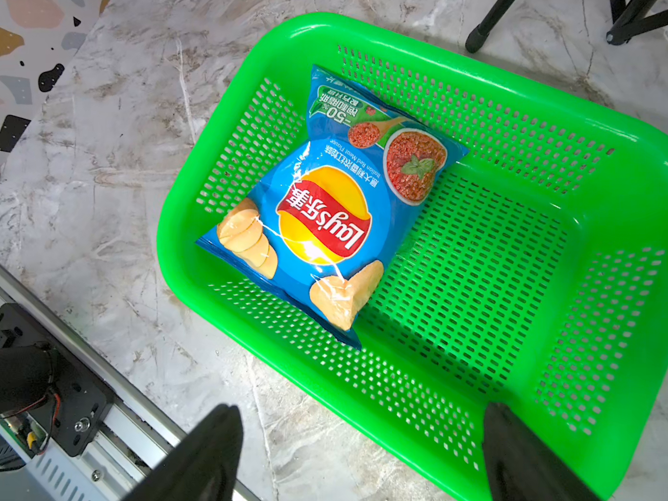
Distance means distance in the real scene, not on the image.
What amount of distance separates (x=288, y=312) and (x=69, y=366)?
0.937 feet

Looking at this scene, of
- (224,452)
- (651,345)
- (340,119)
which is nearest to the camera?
(224,452)

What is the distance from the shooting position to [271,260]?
283mm

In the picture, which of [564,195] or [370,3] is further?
[370,3]

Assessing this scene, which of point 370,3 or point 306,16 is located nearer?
point 306,16

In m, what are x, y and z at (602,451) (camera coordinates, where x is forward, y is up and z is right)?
(0.187, -0.113, 0.163)

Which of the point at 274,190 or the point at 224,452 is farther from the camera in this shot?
the point at 274,190

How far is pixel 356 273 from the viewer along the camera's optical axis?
0.897ft

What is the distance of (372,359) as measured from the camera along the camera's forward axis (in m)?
0.295

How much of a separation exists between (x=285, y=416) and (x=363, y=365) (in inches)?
4.51

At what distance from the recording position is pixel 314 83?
0.962ft

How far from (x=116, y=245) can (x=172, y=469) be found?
0.428 m

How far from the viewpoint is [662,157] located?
0.650 feet

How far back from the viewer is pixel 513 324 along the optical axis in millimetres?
287

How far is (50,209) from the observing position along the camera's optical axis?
466 mm

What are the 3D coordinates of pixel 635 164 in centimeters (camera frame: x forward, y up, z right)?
(21.2, 5.8, 21.8)

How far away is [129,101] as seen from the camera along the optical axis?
1.515 ft

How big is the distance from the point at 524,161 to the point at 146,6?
554 millimetres

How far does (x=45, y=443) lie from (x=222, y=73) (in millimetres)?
447

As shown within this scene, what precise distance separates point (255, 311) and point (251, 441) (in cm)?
14.7

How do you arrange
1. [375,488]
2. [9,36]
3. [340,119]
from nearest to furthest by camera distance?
1. [340,119]
2. [375,488]
3. [9,36]

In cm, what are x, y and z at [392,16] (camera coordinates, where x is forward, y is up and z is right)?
(37.4, 26.5, 7.2)

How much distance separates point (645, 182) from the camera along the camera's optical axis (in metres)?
0.212
